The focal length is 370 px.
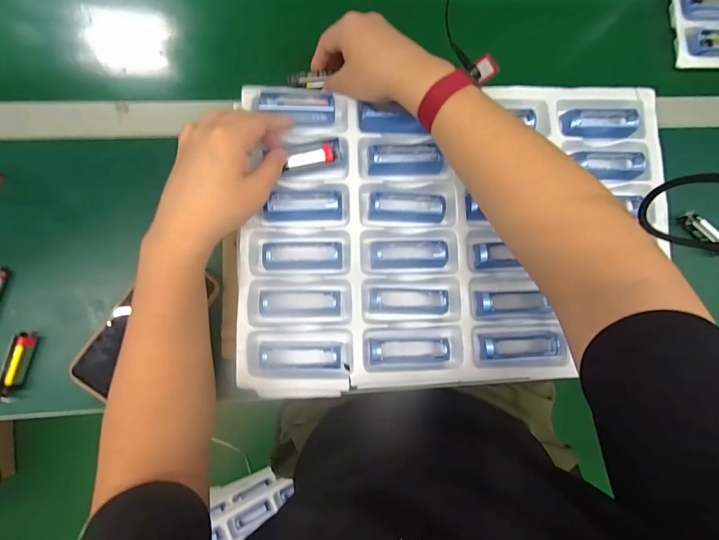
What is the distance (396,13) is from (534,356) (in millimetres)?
794

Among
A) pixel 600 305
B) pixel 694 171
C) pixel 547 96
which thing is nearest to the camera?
pixel 600 305

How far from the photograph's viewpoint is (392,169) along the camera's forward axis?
0.40m

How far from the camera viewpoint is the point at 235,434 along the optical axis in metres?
1.10

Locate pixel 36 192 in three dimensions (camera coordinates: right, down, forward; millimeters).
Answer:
(-366, -88, 418)

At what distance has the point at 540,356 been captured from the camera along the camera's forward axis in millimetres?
378

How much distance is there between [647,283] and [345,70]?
0.32 m

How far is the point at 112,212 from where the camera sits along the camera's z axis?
448mm

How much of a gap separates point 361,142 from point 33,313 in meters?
0.39

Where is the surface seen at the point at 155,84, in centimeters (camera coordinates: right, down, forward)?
(-59.1, -53.9, 106.6)

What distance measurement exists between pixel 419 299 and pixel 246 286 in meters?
0.18

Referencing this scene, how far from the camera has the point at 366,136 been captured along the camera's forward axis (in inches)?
15.15

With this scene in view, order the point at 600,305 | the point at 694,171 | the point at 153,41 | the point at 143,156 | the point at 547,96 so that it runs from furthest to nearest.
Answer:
the point at 153,41 → the point at 694,171 → the point at 143,156 → the point at 547,96 → the point at 600,305

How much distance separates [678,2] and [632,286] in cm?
48.6

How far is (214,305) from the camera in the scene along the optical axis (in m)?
0.40

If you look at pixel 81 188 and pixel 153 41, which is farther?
pixel 153 41

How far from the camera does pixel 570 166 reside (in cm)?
28.6

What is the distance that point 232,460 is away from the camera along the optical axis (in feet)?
3.52

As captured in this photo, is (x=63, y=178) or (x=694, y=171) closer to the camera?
(x=63, y=178)

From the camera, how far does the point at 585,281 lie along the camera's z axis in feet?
0.86

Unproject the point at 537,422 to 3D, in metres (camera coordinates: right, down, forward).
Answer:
(0.263, 0.225, 0.543)

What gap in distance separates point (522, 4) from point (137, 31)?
38.27 inches

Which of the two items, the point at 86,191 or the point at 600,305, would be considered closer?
the point at 600,305
